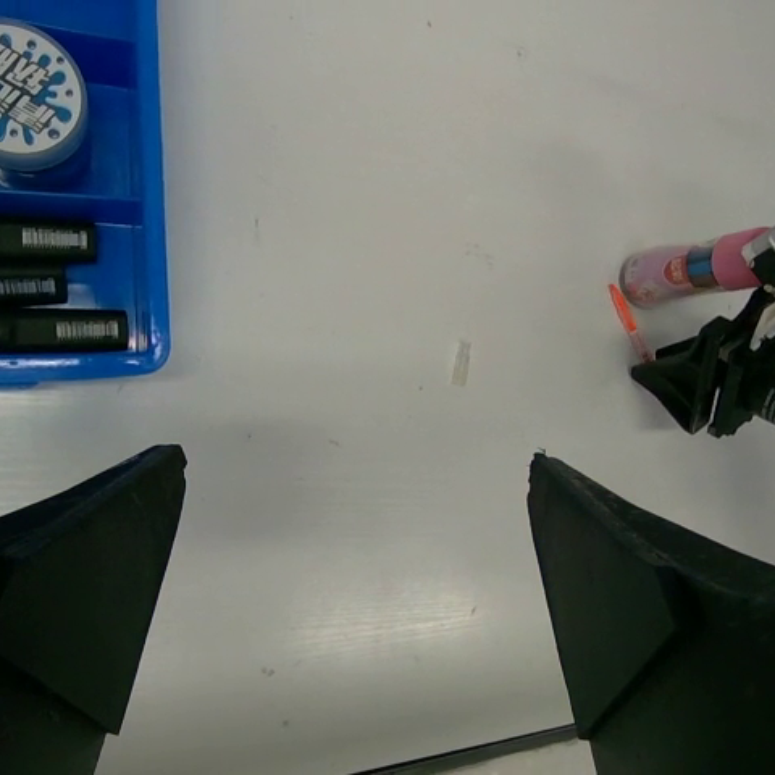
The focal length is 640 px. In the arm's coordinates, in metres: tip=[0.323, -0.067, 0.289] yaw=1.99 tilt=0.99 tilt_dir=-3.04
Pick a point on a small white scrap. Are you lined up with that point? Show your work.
Small white scrap: pixel (462, 364)
Spot straight below the gripper: (182, 430)
Error right in the image ≈ 0.204 m
Error up in the image ≈ 0.050 m
Image right, in the arm's axes = (cos(yaw), sin(yaw)) = (cos(1.99), sin(1.99)) = (-0.407, 0.913)
Image up, in the arm's axes = (-sin(yaw), cos(yaw)) = (-0.913, -0.407)
Move = error right * image right + error up * image up = 0.204 * (-0.407, 0.913) + 0.050 * (-0.913, -0.407) = (-0.129, 0.166) m
Target = tip + move = (0.323, -0.067) + (-0.129, 0.166) = (0.194, 0.099) m
Distance to move = sqrt((-0.129)^2 + 0.166^2) = 0.210 m
Lined up (within 0.02 m)? 0.210 >= 0.02, so no
